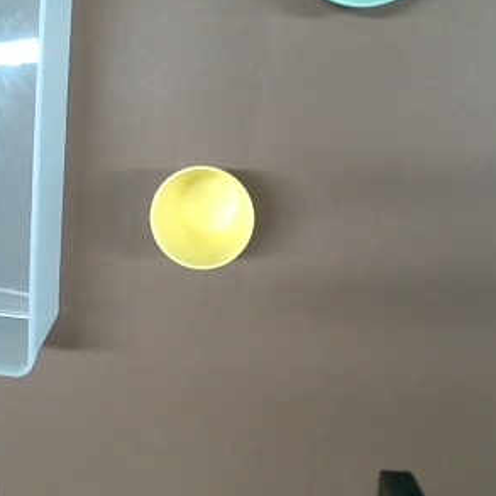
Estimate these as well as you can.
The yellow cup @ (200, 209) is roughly 8.4 cm across.
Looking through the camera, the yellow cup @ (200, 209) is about 55.5 cm away.
